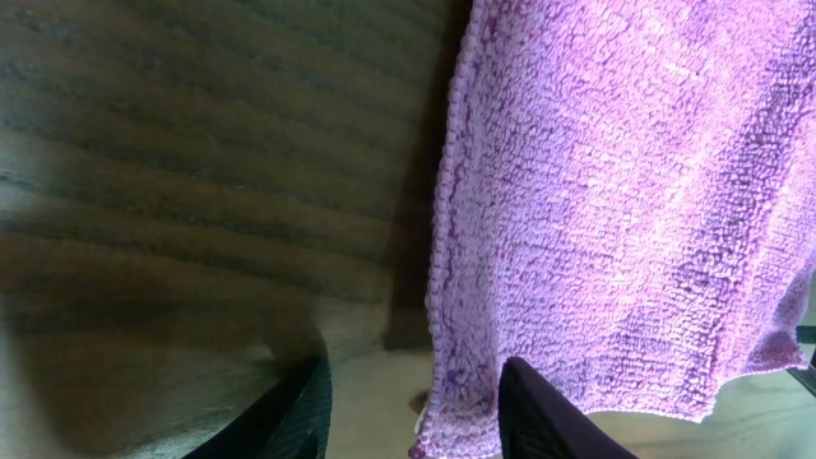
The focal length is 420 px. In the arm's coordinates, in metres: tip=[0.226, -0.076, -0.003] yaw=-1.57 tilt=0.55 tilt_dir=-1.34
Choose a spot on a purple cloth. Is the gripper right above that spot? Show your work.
Purple cloth: at (625, 231)
Spot straight below the gripper: (407, 376)
Error right in the image ≈ 0.081 m
Error up in the image ≈ 0.021 m
Image right, in the arm's axes = (cos(yaw), sin(yaw)) = (cos(-1.57), sin(-1.57)) = (0.001, -1.000)
Image up, in the arm's axes = (-sin(yaw), cos(yaw)) = (1.000, 0.001)
Move = error right × image right + error up × image up = 0.081 × (0.001, -1.000) + 0.021 × (1.000, 0.001) = (0.021, -0.081) m
Goal = tip + move = (0.226, -0.076) + (0.021, -0.081) = (0.247, -0.157) m
Length of the move = √(0.021² + (-0.081)²) = 0.084 m
Lined up (within 0.02 m)? 0.084 ≥ 0.02, so no
